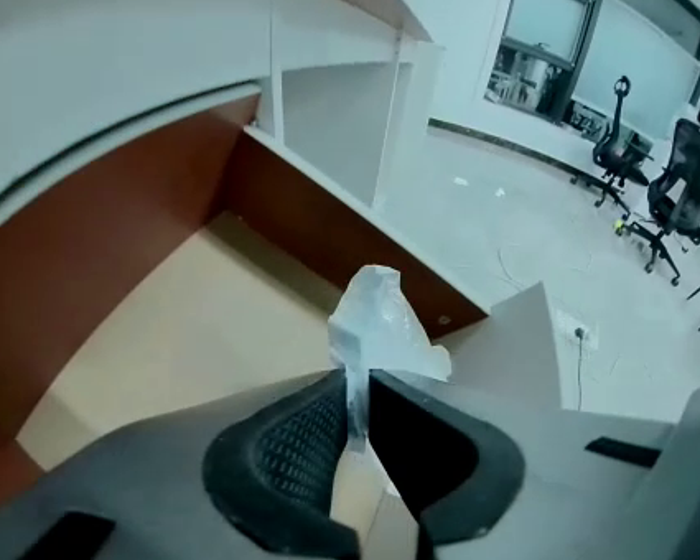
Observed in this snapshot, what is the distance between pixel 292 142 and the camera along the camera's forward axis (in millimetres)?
719

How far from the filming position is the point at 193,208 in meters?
0.190

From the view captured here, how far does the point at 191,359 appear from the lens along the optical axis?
0.597 feet

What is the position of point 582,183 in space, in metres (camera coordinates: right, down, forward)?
(2.534, -0.976, 1.978)

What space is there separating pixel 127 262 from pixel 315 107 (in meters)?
0.672

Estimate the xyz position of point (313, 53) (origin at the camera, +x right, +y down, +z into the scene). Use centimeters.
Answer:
(-3.9, -23.0, 19.4)

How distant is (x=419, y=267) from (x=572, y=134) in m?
3.294

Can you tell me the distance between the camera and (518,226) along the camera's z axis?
1279 millimetres

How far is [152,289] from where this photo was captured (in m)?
0.183

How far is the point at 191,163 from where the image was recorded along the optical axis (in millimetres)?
148

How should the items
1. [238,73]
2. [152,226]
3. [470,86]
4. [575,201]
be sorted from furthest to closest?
[470,86]
[575,201]
[152,226]
[238,73]

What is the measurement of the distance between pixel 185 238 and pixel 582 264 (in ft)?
5.704

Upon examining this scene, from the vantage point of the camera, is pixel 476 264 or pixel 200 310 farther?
pixel 476 264

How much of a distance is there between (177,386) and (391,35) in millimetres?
673

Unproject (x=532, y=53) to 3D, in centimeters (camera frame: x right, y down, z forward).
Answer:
(193.1, -230.8, 159.9)

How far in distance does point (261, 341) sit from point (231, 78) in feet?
0.671

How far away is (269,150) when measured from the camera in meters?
0.177

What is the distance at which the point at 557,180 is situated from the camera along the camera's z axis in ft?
6.259

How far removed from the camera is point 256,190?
0.211 metres

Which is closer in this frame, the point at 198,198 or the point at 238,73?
the point at 238,73

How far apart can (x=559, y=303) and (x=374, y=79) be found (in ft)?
3.771

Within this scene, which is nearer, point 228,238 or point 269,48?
point 269,48

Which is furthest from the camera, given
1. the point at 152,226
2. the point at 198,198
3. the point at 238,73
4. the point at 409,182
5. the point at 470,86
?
the point at 470,86
